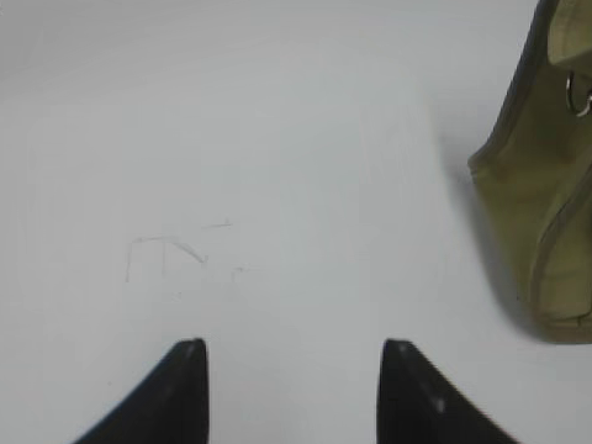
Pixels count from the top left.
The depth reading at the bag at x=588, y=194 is 32.5 cm.
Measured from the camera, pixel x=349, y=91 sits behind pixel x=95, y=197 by 8.8 cm.
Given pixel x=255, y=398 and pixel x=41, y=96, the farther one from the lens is pixel x=41, y=96.
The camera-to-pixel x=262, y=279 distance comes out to 42.1 cm.
